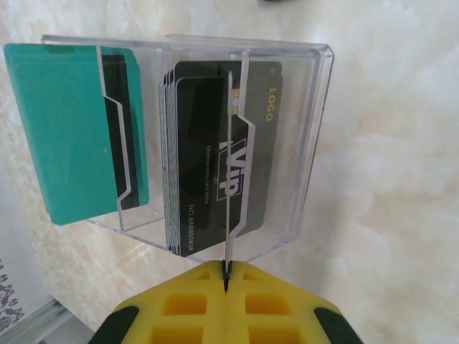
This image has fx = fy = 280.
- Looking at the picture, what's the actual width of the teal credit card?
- 57 millimetres
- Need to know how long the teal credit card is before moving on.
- 91 millimetres
